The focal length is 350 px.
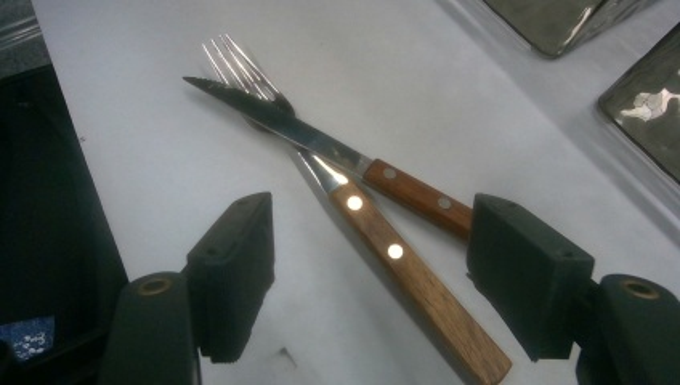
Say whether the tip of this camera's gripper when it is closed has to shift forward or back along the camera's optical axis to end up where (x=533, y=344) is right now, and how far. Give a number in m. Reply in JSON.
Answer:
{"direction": "back", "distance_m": 0.040}

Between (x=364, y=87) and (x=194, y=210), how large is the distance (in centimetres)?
10.9

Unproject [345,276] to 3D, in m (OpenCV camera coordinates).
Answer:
(0.003, 0.037, 0.152)

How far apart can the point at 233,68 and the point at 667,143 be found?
22.0 centimetres

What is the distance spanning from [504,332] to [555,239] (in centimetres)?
8.9

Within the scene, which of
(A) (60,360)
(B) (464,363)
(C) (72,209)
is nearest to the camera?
(B) (464,363)

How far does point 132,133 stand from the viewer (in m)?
0.179

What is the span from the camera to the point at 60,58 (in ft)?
0.645

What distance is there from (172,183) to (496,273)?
5.82 inches

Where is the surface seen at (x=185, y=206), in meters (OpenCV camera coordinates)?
(-0.073, 0.007, 0.164)

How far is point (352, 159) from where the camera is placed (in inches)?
6.42

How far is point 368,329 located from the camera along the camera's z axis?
0.144m

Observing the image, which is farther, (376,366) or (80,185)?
(80,185)

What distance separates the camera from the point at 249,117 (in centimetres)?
17.3

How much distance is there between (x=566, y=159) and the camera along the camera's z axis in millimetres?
174

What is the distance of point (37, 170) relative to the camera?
19.7cm

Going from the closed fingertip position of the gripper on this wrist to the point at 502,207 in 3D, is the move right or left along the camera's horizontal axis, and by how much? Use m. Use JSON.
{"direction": "right", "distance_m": 0.032}

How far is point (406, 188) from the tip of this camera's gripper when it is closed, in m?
0.047

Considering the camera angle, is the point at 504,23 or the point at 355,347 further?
the point at 504,23

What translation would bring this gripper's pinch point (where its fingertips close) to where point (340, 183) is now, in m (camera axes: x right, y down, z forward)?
(-0.008, -0.011, 0.048)

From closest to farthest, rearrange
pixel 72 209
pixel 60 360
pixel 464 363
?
1. pixel 464 363
2. pixel 60 360
3. pixel 72 209

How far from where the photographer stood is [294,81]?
0.192 metres

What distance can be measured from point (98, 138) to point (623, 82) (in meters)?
0.263

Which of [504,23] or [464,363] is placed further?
[504,23]

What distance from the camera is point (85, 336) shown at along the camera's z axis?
0.551ft

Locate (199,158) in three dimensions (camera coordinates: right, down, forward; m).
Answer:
(-0.070, -0.017, 0.174)
